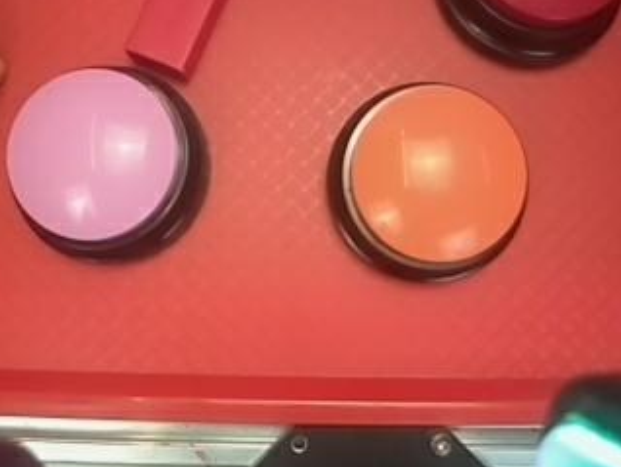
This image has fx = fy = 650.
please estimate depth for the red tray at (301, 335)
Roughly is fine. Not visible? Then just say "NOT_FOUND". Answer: 11 inches
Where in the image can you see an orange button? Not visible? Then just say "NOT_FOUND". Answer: (432, 172)
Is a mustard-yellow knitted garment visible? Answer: no
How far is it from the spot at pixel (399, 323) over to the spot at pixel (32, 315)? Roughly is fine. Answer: 6 inches
